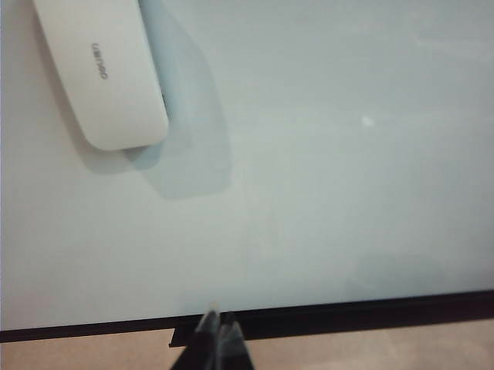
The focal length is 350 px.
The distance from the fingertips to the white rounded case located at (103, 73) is 0.19 m.
